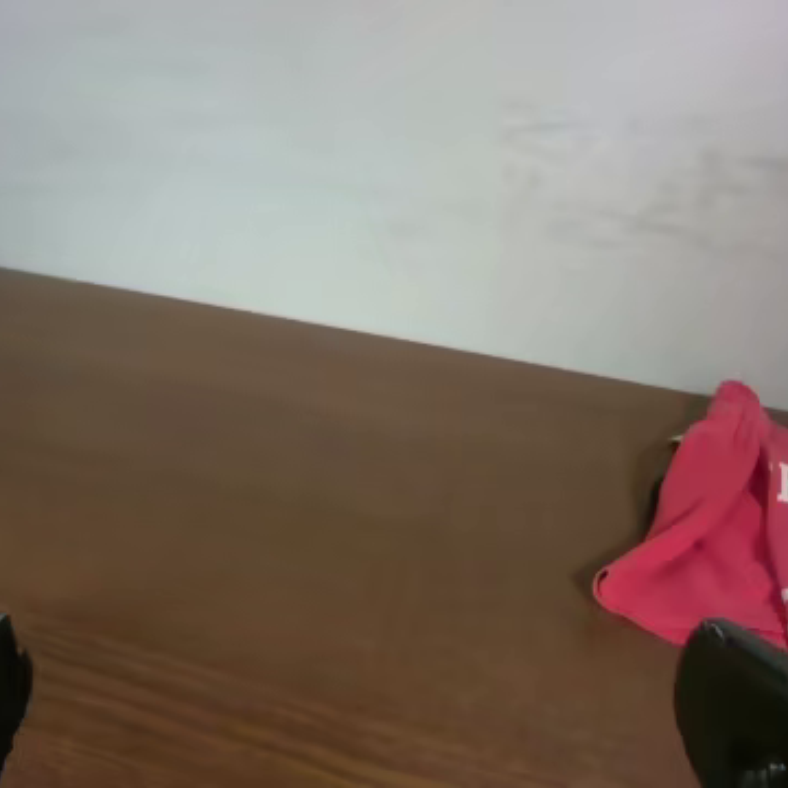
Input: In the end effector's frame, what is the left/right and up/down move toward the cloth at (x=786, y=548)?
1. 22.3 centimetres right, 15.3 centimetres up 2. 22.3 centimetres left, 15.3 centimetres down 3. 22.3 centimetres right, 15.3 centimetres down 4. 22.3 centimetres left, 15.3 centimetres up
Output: 3.
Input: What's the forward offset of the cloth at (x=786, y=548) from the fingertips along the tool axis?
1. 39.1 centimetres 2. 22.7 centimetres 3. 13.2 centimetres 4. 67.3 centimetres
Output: 2.
